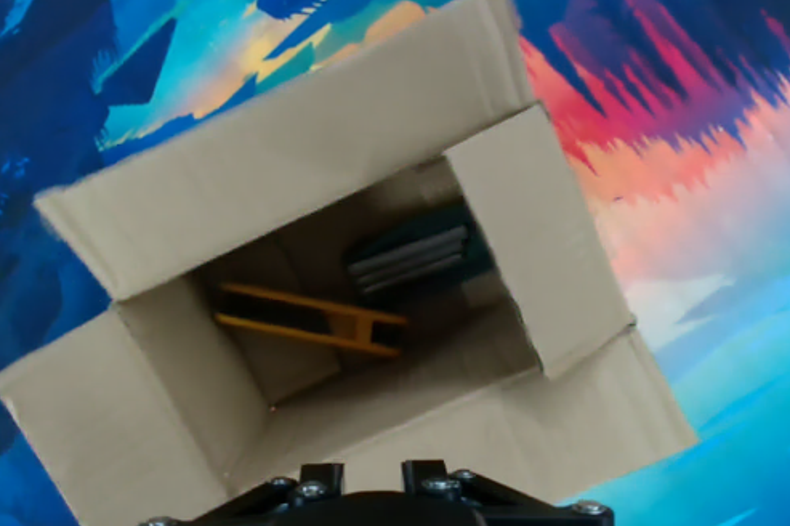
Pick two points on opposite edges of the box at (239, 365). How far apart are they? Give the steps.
Physical size: about 25.1 cm
Endpoints: (38, 452), (588, 216)
Apparent size = sqrt((588 - 38)^2 + (452 - 216)^2) = 598 px
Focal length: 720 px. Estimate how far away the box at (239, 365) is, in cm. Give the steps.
Distance = focal length * physical size / apparent size = 720 * 25.1 / 598 = 30.2 cm
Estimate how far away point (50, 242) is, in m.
0.464
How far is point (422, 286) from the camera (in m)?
0.445
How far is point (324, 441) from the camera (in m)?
0.358
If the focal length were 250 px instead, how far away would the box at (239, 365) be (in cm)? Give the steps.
Distance = focal length * physical size / apparent size = 250 * 25.1 / 598 = 10.5 cm
